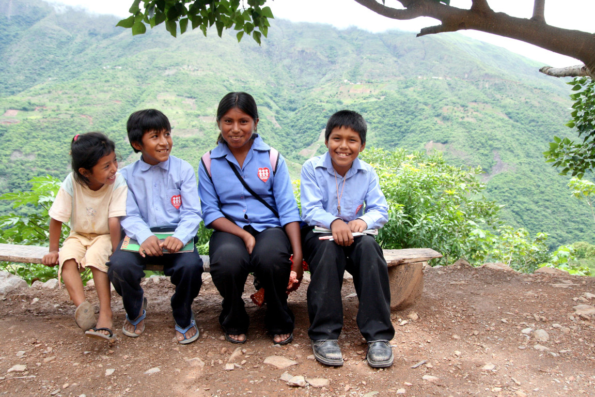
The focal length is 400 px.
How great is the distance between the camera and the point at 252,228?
2521 millimetres

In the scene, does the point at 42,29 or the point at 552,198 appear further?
the point at 42,29

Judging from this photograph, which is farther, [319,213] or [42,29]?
[42,29]

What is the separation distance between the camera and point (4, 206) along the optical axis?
994 cm

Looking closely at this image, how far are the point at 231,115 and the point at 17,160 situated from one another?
21.9 metres

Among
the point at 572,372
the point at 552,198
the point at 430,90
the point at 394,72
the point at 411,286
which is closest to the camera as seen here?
the point at 572,372

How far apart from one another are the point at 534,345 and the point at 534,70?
6470 centimetres

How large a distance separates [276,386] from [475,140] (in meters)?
28.0

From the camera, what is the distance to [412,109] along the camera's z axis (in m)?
31.5

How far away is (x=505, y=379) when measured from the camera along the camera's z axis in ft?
6.73

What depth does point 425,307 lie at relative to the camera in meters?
3.01

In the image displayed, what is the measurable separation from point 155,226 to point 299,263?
94 cm

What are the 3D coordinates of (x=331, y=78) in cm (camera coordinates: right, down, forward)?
(380, -1350, 4538)

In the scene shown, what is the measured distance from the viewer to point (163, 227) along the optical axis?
2.53 metres

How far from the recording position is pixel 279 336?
2389mm

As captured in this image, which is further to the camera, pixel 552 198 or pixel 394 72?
pixel 394 72

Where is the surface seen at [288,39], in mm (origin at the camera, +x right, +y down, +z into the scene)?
(-1401, -24691, 62531)

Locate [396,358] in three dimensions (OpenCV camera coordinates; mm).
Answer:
(551, 890, 2246)

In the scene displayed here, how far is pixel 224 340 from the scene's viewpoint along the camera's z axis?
2434 mm

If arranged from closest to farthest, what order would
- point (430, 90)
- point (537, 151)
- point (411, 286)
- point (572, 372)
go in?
point (572, 372) < point (411, 286) < point (537, 151) < point (430, 90)

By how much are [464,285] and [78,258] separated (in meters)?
3.04

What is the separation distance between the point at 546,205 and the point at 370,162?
42.2ft

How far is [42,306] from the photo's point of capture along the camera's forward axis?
3.05 meters
